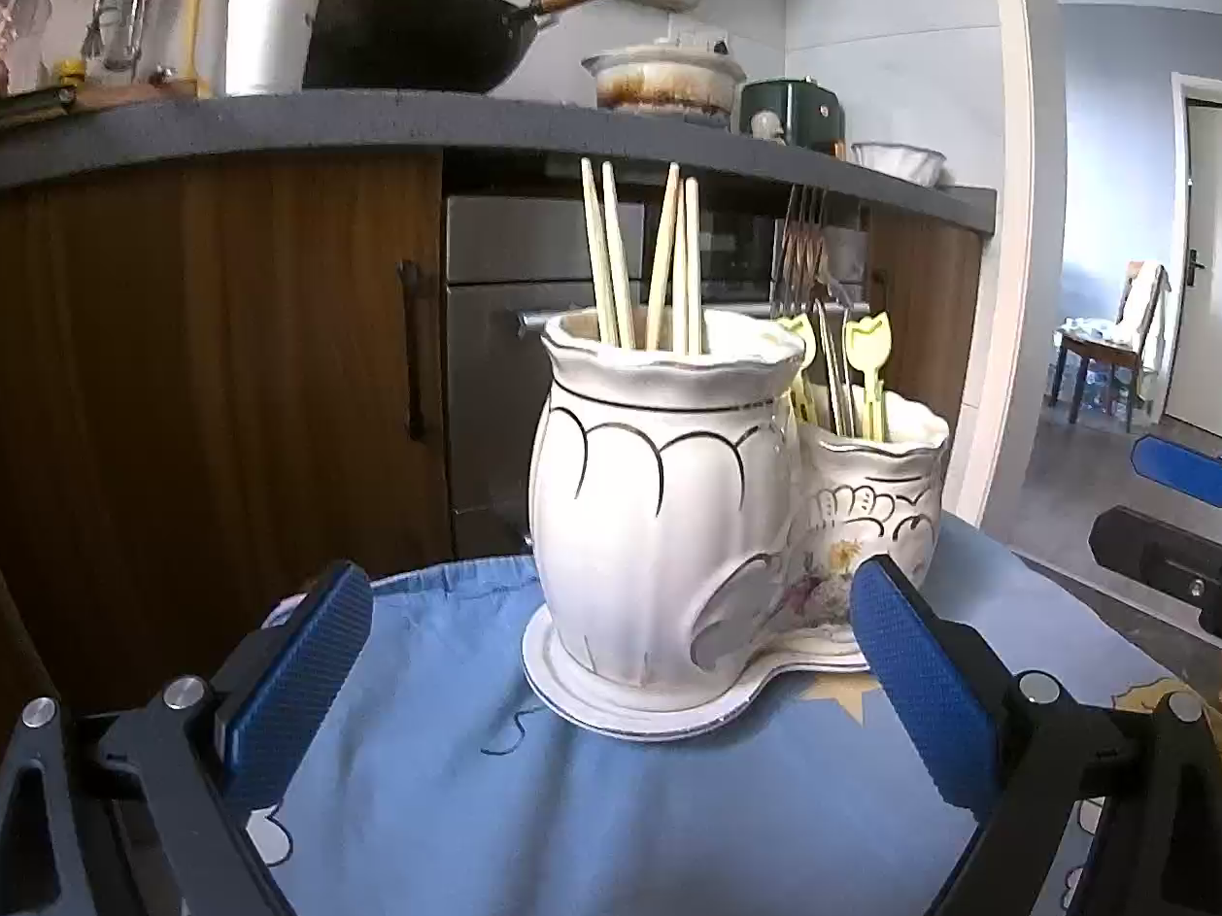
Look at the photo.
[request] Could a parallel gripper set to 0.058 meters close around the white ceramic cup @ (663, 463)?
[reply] No
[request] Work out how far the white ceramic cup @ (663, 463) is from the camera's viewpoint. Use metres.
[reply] 0.164 meters
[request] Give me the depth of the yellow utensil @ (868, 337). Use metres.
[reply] 0.258 meters
